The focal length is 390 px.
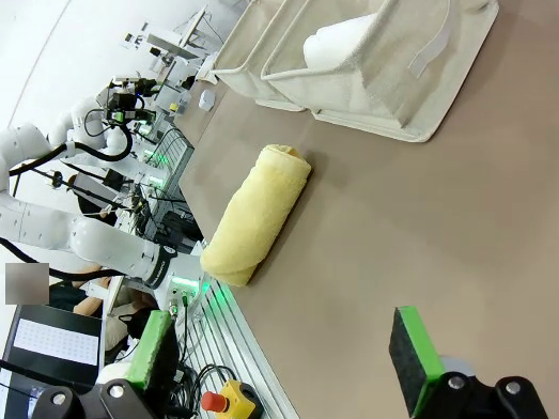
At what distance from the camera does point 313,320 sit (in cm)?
43.7

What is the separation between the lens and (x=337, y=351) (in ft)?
1.263

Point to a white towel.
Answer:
(338, 42)

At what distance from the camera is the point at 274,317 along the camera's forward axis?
1.639 ft

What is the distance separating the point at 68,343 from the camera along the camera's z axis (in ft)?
3.735

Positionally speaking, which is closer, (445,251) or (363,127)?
(445,251)

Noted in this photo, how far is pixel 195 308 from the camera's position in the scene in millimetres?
1037

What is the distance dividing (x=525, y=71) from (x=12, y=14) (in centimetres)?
520.4

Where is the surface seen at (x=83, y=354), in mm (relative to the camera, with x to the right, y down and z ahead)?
(-667, 485, 1139)

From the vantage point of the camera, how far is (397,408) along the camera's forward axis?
298mm

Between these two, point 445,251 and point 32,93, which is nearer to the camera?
point 445,251

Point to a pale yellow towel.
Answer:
(252,215)

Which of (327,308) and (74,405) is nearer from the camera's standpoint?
(74,405)

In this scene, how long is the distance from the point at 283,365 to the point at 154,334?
14.17 inches

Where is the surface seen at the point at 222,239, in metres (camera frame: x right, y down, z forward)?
(-0.082, 0.044, 0.555)

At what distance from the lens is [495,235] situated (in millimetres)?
291

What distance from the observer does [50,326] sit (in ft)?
3.784

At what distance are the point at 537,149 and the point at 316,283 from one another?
289mm

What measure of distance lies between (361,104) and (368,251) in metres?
0.159
